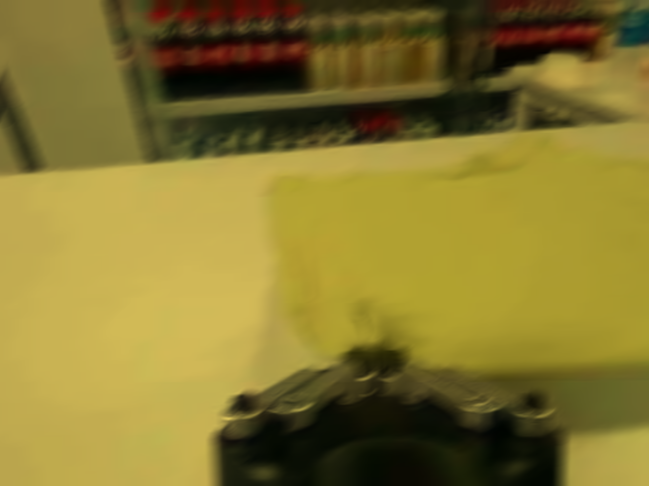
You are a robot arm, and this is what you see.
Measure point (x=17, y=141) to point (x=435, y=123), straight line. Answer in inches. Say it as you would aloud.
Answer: Sixty-five inches
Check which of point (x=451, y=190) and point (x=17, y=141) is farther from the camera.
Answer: Point (x=17, y=141)
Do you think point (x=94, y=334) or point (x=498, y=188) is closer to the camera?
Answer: Point (x=94, y=334)
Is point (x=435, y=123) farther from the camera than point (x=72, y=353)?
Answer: Yep
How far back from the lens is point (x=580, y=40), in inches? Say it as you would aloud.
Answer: Fifty-five inches
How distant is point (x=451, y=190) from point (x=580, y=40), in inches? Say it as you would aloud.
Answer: Fifty inches
